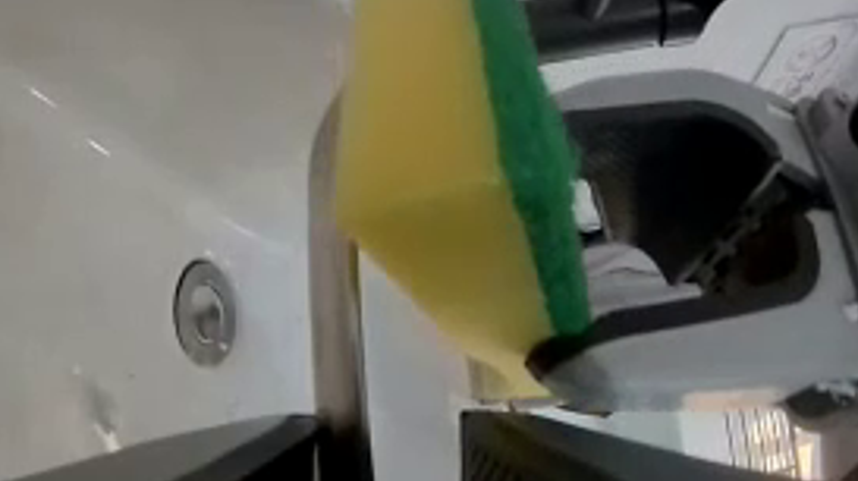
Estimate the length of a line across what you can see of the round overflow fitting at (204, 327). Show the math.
True size ≈ 4.9 cm
Edges: (204, 259), (204, 366)
Size in the image = 366 - 259 = 107 px
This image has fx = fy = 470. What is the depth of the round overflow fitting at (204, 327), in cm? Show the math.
Distance from the camera = focal length × true size / size in the image = 470 × 4.9 / 107 = 21.5 cm
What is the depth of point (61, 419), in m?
0.121
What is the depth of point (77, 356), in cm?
13.3
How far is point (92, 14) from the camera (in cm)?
12.4
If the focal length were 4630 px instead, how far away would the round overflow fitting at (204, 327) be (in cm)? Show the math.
Distance from the camera = focal length × true size / size in the image = 4630 × 4.9 / 107 = 212.0 cm
